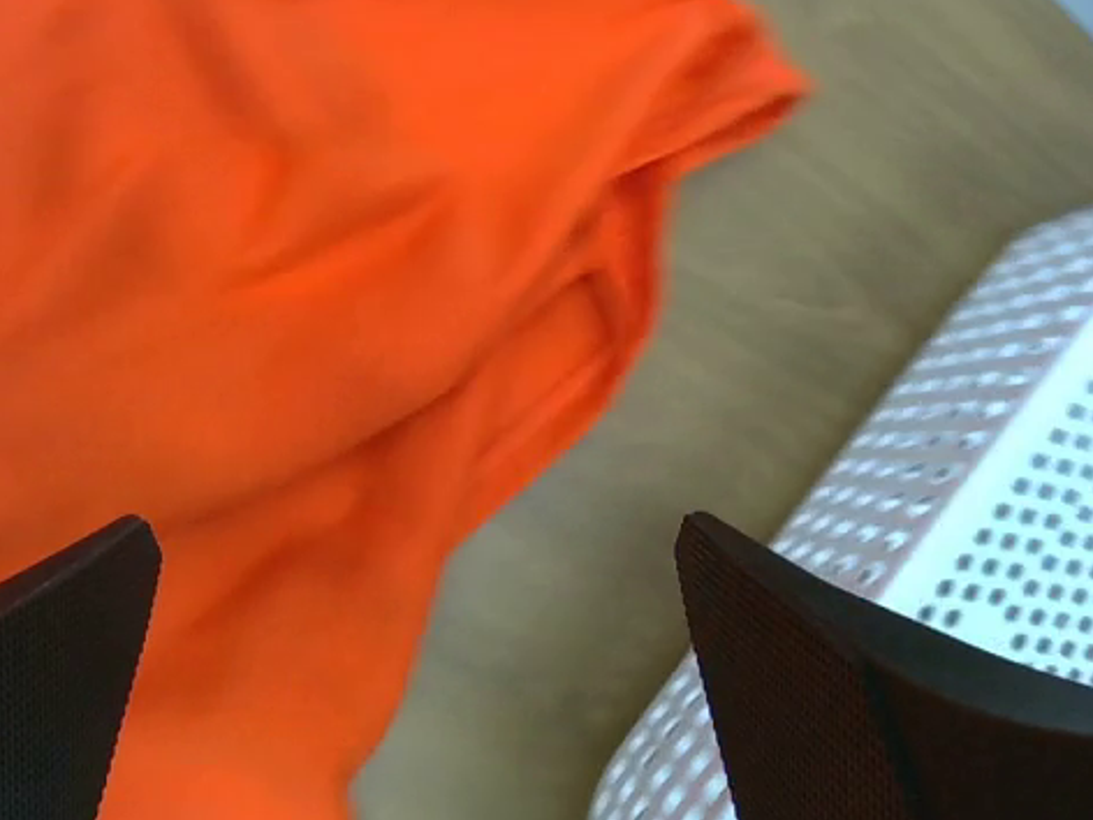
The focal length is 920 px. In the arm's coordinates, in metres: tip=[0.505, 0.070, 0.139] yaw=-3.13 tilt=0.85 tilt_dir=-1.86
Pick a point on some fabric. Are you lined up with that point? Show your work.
Fabric: pixel (128, 191)
Going straight down, the gripper lands at: (295, 459)
Offset right in the image ≈ -0.042 m
Offset up in the image ≈ 0.073 m
Image right, in the arm's axes = (cos(yaw), sin(yaw)) = (cos(-3.13), sin(-3.13)) = (-1.000, -0.012)
Image up, in the arm's axes = (-sin(yaw), cos(yaw)) = (0.012, -1.000)
Move = offset right · image right + offset up · image up = -0.042 · (-1.000, -0.012) + 0.073 · (0.012, -1.000) = (0.043, -0.072) m
New position = tip + move = (0.505, 0.070) + (0.043, -0.072) = (0.548, -0.002) m
Distance to move = √(0.043² + (-0.072)²) = 0.084 m
Lined up (within 0.02 m)? 0.084 ≥ 0.02, so no
